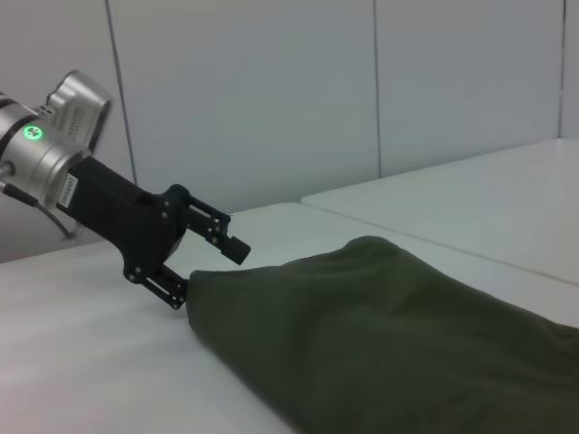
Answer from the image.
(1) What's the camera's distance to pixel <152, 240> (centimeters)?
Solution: Approx. 49.8 centimeters.
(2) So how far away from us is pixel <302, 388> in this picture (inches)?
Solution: Approx. 15.4 inches.
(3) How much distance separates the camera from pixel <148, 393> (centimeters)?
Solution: Approx. 40.7 centimeters.
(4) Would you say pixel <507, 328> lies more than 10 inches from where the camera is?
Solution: Yes.
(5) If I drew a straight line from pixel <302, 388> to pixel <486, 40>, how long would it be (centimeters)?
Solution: Approx. 87.2 centimeters.
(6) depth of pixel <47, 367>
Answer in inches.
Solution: Approx. 18.0 inches.
